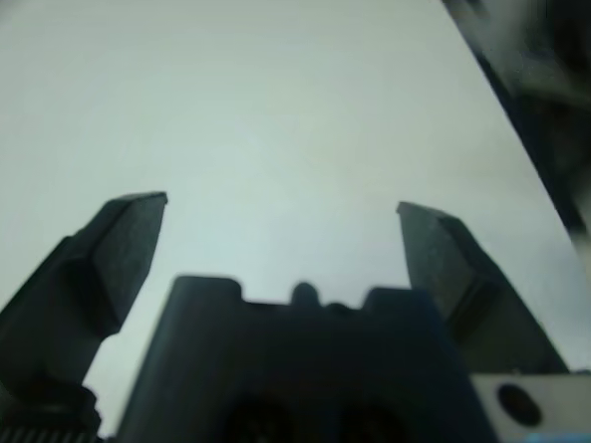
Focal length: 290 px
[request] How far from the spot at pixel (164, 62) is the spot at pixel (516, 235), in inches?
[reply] 18.1
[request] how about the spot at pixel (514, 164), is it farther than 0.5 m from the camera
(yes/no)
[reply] no
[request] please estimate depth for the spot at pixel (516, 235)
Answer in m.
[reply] 0.259
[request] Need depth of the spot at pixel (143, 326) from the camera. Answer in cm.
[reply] 22.2
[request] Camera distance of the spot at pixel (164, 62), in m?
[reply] 0.402
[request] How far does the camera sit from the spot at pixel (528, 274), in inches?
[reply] 9.4
